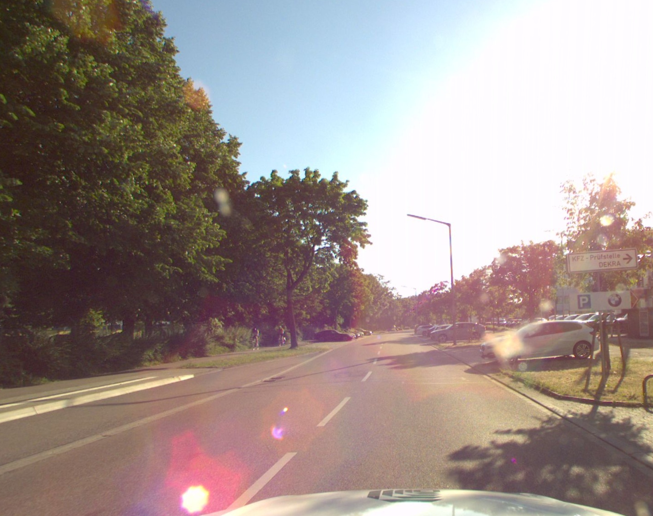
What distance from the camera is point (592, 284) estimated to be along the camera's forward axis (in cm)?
1151

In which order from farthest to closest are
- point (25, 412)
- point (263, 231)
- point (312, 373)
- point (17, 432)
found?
point (263, 231) → point (312, 373) → point (25, 412) → point (17, 432)

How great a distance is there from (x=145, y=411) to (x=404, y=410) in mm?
5814

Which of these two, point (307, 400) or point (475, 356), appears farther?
point (475, 356)

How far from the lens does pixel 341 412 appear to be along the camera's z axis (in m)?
7.92

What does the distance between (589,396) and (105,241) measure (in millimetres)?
15220

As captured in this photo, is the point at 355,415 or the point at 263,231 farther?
the point at 263,231

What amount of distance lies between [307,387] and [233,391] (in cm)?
224

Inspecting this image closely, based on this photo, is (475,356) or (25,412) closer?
(25,412)

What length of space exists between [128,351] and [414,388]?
50.0 feet

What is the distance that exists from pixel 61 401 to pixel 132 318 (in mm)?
18398

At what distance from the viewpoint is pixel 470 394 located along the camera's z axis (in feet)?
30.1

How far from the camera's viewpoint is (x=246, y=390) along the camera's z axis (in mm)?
13204

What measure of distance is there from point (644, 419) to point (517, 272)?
1091 inches

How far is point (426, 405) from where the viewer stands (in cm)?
809

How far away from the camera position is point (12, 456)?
22.4ft

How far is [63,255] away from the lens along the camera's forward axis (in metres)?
16.4

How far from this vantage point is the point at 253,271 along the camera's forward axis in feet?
88.6

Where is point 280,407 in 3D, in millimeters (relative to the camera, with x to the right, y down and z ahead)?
(-919, 3088, 9219)

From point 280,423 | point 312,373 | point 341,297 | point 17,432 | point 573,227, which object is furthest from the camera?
point 341,297

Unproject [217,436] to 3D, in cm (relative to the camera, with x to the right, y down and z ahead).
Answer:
(-166, 276, 700)

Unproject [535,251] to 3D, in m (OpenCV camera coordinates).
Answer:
(16.84, -0.64, 33.77)

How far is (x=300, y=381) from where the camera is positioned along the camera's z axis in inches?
563
